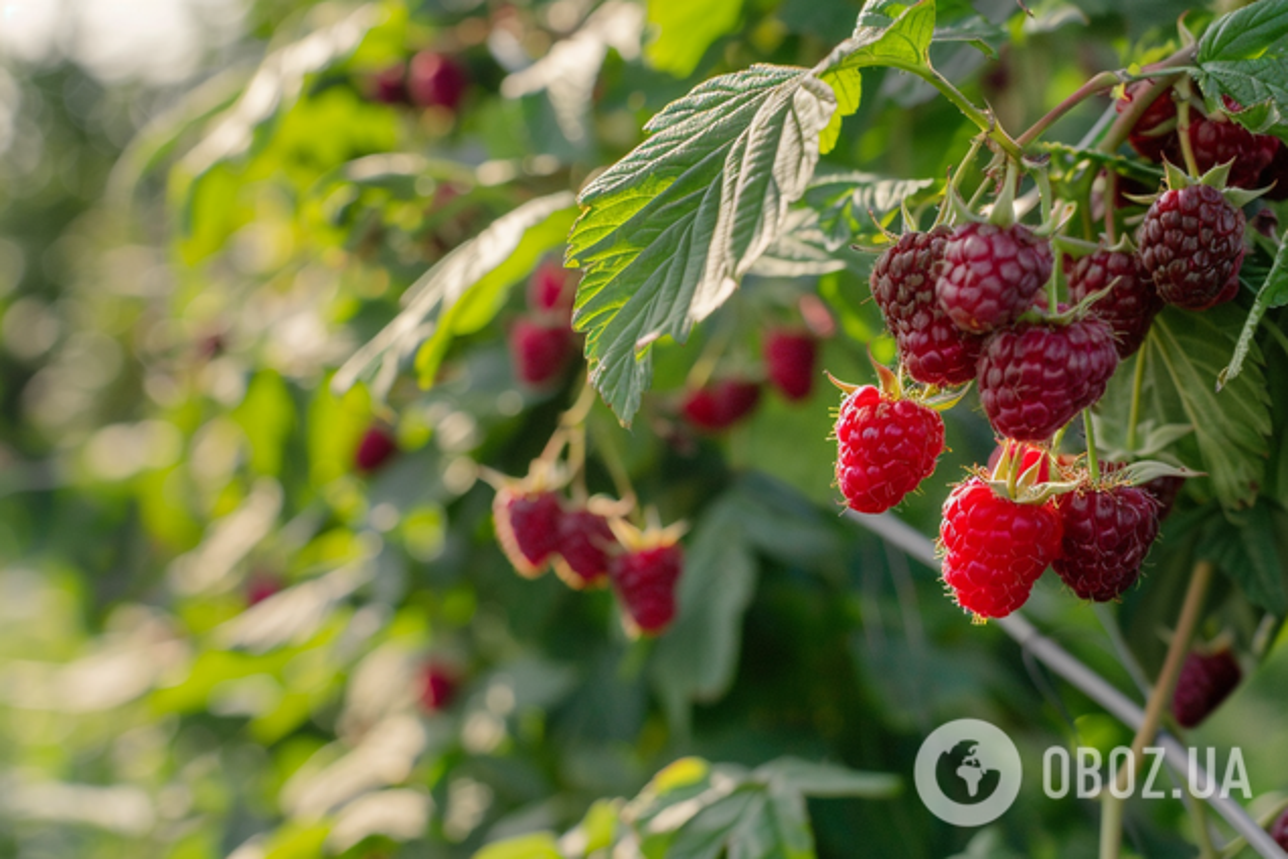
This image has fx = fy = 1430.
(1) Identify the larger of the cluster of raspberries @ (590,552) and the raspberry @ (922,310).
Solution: The cluster of raspberries.
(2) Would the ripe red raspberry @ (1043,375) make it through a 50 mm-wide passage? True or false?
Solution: True.
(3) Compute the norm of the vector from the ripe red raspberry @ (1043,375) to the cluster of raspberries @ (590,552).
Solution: About 174 mm.
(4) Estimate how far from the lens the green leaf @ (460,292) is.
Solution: About 315 mm.
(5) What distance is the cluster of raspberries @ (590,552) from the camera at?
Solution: About 369 mm.
